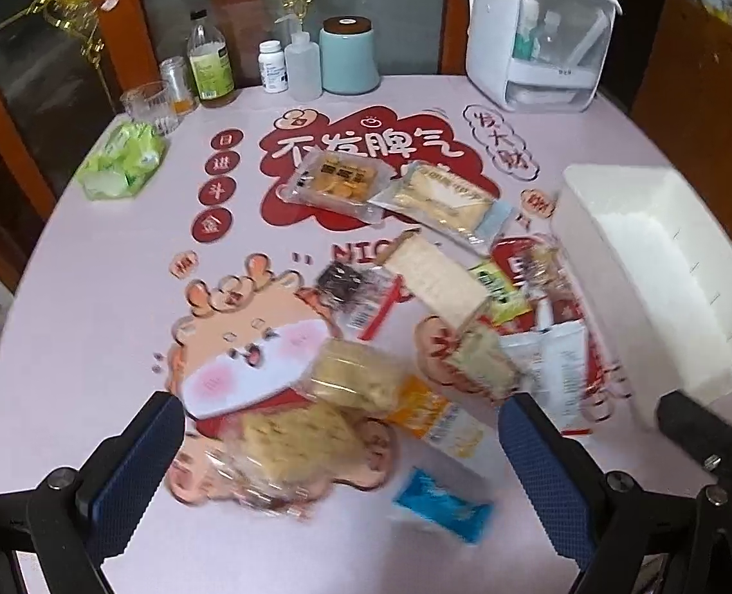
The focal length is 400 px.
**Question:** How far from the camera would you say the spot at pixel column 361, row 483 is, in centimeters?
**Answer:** Maybe 31.2 centimeters.

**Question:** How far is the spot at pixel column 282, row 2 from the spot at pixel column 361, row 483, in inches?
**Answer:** It's about 31.7 inches.

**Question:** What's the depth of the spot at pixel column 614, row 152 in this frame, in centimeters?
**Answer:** The camera is 61.5 centimeters from the spot at pixel column 614, row 152.

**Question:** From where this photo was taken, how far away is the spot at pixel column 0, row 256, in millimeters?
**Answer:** About 906 millimeters from the camera.

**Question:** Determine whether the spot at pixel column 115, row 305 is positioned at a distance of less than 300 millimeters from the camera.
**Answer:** No.

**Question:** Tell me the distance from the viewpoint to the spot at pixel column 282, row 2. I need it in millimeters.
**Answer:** Somewhere near 603 millimeters.

